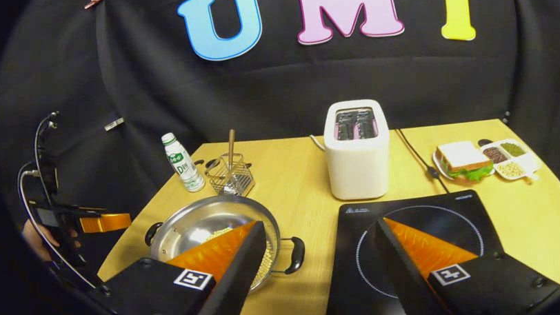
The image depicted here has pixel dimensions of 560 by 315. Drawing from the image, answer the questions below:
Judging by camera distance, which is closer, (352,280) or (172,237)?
(352,280)

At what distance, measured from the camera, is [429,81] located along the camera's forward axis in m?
0.647

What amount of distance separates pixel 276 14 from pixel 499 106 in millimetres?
1059

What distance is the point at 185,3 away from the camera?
0.582m

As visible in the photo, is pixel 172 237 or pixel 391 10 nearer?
pixel 172 237

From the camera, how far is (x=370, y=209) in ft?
1.218

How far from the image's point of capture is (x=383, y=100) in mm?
736

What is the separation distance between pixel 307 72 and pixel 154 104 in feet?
2.244

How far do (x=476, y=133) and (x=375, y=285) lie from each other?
0.615m

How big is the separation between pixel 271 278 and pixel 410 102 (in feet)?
2.604

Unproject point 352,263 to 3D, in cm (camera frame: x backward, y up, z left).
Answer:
(-29.2, -18.9, -9.9)

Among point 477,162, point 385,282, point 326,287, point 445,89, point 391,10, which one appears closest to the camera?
point 385,282

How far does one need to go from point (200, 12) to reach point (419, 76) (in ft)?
2.836

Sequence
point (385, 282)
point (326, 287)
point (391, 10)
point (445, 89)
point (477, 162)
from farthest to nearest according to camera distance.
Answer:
point (445, 89) > point (391, 10) > point (477, 162) > point (326, 287) > point (385, 282)

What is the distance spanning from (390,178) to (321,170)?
18.1 centimetres

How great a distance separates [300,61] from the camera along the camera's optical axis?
698mm

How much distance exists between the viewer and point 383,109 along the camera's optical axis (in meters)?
0.759

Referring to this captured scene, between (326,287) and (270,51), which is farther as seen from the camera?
(270,51)

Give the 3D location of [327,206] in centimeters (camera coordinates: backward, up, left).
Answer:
(-47.2, -12.4, -9.9)

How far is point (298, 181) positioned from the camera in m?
0.570

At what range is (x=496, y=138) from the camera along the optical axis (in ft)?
1.417

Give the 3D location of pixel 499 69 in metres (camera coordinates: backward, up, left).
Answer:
(-0.505, 0.384, -0.907)

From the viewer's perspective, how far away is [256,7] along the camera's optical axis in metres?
0.586
